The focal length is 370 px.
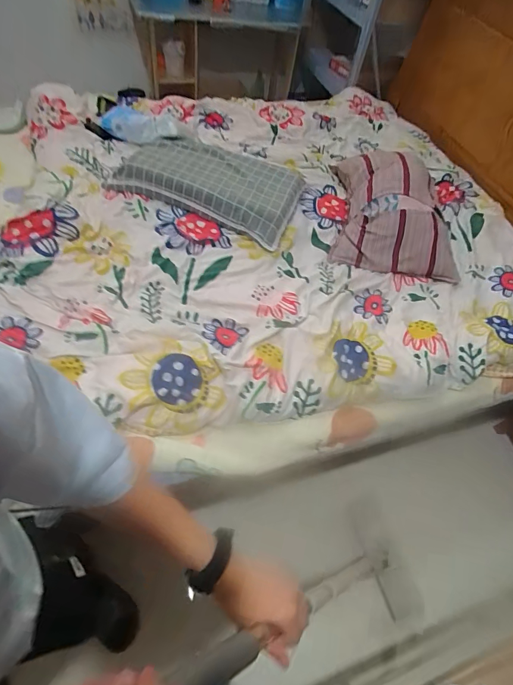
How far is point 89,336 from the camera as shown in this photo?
0.974m

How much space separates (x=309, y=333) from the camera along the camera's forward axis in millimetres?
1073

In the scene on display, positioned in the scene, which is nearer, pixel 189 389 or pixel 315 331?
pixel 189 389

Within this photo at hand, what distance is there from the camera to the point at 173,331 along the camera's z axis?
1.020 meters

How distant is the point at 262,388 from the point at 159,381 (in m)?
0.254

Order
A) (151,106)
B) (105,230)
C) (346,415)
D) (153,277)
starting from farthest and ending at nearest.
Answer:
1. (151,106)
2. (105,230)
3. (153,277)
4. (346,415)

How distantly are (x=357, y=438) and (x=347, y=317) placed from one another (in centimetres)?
35.9

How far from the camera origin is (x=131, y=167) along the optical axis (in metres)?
1.355

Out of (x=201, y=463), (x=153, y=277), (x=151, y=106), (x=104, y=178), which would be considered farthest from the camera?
(x=151, y=106)

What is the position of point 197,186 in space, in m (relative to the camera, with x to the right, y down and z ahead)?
(-0.211, -0.557, 1.331)

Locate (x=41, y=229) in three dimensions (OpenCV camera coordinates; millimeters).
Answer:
(-659, -346, 1147)

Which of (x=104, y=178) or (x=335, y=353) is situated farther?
(x=104, y=178)

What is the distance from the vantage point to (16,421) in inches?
11.24

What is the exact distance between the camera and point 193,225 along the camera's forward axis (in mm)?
1327

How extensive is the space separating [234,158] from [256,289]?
0.615m

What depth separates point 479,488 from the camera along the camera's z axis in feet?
5.168

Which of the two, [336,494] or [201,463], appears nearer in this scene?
[201,463]

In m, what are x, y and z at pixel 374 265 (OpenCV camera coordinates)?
(0.420, -0.276, 1.335)

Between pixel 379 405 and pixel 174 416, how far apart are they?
1.825 feet

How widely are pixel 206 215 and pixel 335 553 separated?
46.72 inches

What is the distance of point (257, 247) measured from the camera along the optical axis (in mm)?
1328

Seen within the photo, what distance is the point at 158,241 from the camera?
1260mm

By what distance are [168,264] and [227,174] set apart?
46.2 centimetres
